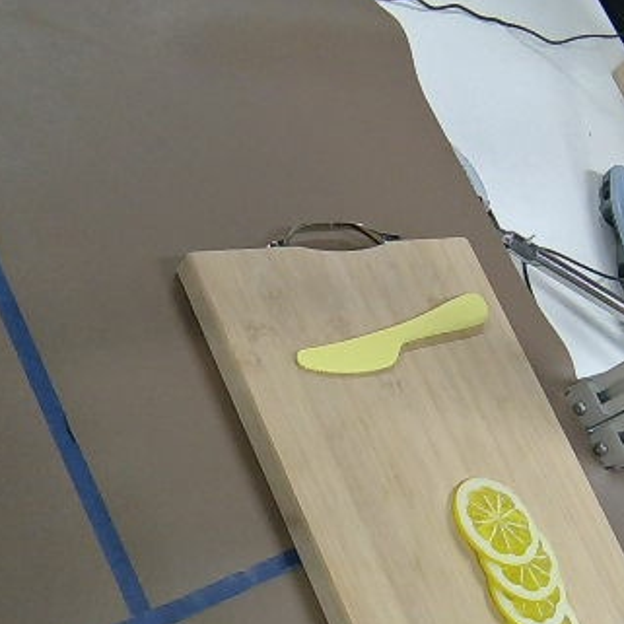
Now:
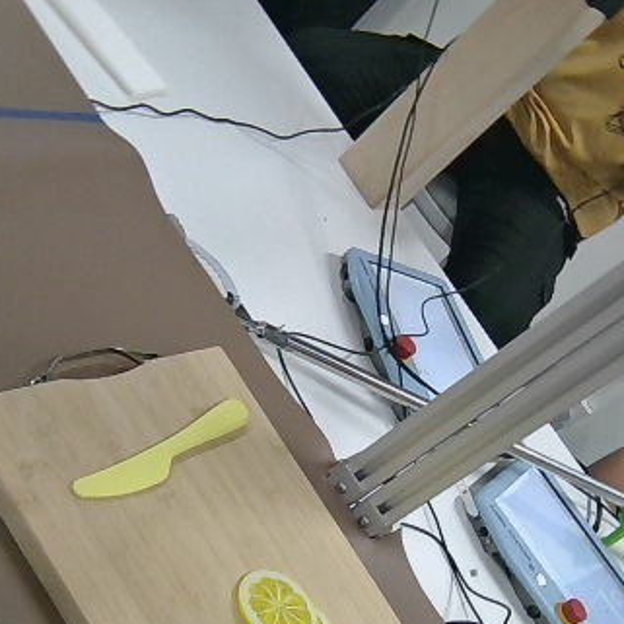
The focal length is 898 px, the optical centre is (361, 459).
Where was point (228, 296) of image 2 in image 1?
[478, 197]
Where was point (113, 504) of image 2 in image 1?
[335, 381]
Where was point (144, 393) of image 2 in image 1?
[381, 273]
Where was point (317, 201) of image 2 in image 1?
[585, 114]
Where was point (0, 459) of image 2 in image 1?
[227, 316]
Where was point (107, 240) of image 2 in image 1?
[361, 114]
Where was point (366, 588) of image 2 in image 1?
[595, 519]
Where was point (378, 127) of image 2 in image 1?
out of view
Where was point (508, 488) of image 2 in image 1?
out of view
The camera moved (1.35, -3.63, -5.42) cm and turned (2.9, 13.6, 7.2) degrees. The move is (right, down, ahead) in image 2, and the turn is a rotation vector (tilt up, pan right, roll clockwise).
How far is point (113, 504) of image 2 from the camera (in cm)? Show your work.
Same point in image 1: (335, 381)
Lens distortion: small
Without the rotation = (335, 381) rotated by (-2.9, -13.6, -7.2) degrees = (110, 442)
Parallax in y = 442 - 504 = -62 px
Pixels from centre = 442 - 459 = -17 px
Depth = (focal length · move down - pixels from centre · move ahead) / parallax = (898 · (-3.63) - (-17) · (-5.42)) / (-62) = (-3259.74 - 92.14) / (-62) = -3351.88 / (-62) = 54.1 cm
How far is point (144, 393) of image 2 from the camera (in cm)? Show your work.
Same point in image 1: (381, 273)
Lens distortion: small
Without the rotation = (381, 273) rotated by (-2.9, -13.6, -7.2) degrees = (145, 328)
Parallax in y = 328 - 393 = -65 px
Pixels from centre = 328 - 459 = -131 px
Depth = (focal length · move down - pixels from centre · move ahead) / parallax = (898 · (-3.63) - (-131) · (-5.42)) / (-65) = (-3259.74 - 710.02) / (-65) = -3969.76 / (-65) = 61.1 cm
